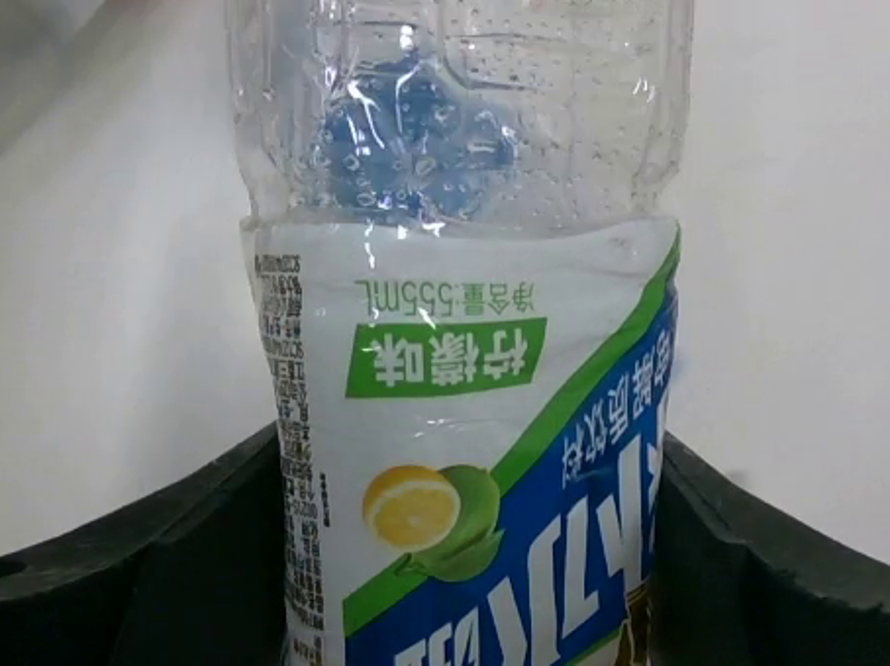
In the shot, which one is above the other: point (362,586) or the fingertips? the fingertips
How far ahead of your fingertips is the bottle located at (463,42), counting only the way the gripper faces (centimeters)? 15.6
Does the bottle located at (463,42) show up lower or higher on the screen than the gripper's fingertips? higher
